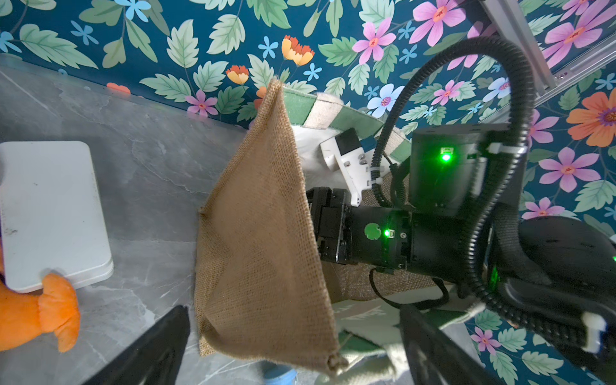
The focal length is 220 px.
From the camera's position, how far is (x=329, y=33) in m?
0.361

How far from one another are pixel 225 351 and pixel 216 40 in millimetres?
387

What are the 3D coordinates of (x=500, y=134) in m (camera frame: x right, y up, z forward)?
(0.112, 0.031, 0.118)

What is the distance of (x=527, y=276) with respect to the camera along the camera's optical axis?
12.2 cm

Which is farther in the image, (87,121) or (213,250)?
(87,121)

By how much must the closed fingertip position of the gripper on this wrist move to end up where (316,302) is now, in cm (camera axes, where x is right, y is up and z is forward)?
(0.9, 0.0, 1.0)

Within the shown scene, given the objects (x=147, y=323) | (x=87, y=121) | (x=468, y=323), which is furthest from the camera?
(x=468, y=323)

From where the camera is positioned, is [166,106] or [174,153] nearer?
[174,153]

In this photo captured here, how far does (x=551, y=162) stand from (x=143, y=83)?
90.4cm

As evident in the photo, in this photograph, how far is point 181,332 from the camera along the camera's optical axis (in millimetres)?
87

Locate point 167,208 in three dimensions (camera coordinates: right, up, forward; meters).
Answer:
(-0.187, -0.020, 0.310)

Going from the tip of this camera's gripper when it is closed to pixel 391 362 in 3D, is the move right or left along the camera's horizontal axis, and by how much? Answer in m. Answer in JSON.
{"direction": "right", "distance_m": 0.050}

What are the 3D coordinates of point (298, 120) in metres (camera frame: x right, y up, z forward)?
(0.001, 0.067, 0.211)

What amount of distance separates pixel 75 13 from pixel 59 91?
0.327ft

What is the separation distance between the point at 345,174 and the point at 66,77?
0.430 metres

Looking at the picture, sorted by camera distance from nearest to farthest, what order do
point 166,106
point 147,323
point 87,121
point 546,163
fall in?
point 147,323, point 87,121, point 166,106, point 546,163

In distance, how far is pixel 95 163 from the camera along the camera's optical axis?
0.285 meters

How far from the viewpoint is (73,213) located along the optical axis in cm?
21.0

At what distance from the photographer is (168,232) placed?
0.975 ft

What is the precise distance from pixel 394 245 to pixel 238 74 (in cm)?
36.6

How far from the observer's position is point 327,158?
0.837 feet

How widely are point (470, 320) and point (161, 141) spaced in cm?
90.1

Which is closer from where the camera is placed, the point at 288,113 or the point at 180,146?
the point at 288,113

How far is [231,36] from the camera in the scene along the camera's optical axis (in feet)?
1.096

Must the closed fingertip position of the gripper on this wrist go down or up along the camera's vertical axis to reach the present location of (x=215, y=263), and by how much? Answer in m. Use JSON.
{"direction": "down", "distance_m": 0.026}

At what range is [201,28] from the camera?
318 mm

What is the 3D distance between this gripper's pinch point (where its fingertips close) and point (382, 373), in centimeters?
6.5
